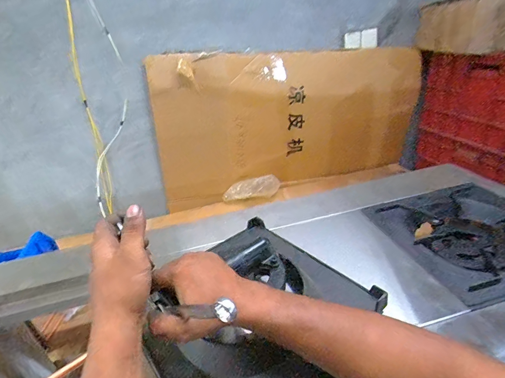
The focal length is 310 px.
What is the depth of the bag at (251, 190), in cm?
131.8
